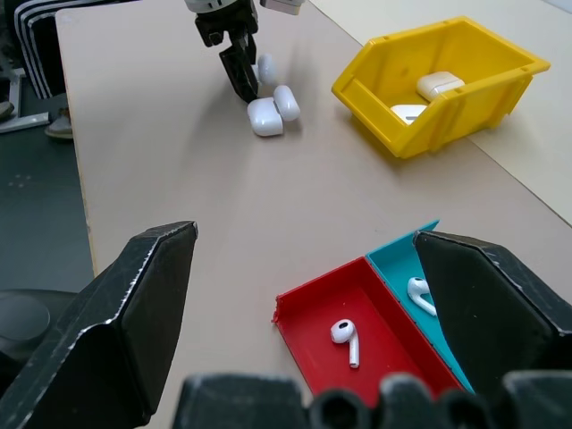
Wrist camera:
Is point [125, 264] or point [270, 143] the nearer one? point [125, 264]
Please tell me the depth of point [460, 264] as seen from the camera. roughly 7.9 cm
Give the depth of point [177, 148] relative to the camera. roughly 35.4 cm
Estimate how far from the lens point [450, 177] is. roughly 33.5 cm
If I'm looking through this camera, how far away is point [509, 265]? roughly 6.9 cm
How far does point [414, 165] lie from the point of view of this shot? roughly 34.4 cm
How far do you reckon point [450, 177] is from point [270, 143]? roughly 17.9 cm
